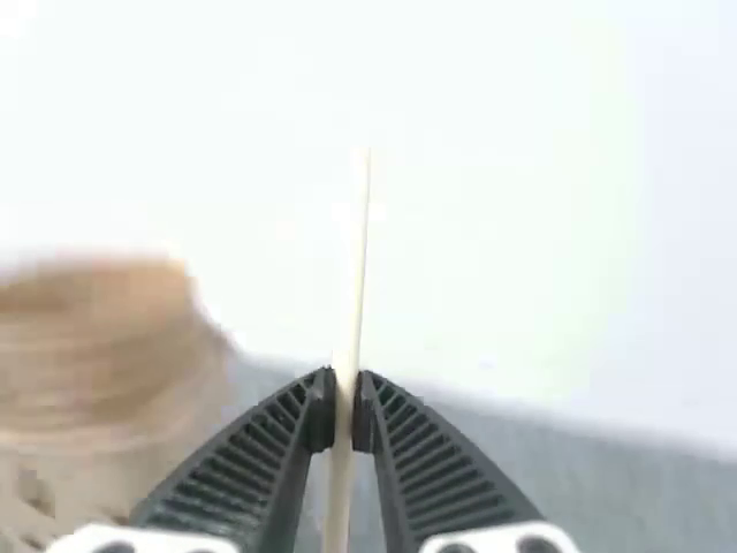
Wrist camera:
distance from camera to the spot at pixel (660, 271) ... 0.386 m.
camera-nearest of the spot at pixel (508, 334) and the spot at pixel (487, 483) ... The spot at pixel (487, 483).
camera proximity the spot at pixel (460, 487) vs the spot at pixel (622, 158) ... The spot at pixel (460, 487).
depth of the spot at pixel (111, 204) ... 0.496 m.
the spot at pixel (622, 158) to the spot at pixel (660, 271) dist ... 0.090 m.
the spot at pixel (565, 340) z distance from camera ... 0.419 m.
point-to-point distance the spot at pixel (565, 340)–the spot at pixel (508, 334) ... 0.045 m.
